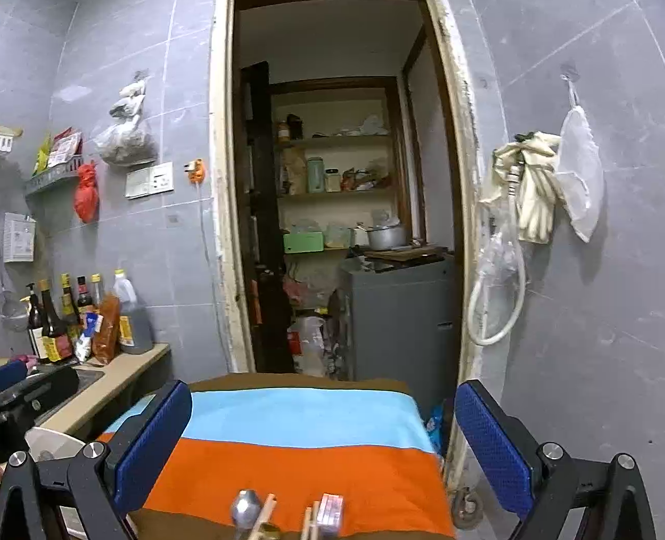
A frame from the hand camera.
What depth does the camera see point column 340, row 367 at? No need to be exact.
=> Around 183 cm.
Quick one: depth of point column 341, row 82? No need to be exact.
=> 190 cm from the camera.
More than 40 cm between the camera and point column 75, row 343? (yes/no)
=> Yes
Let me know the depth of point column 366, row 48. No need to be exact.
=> It's roughly 172 cm from the lens.
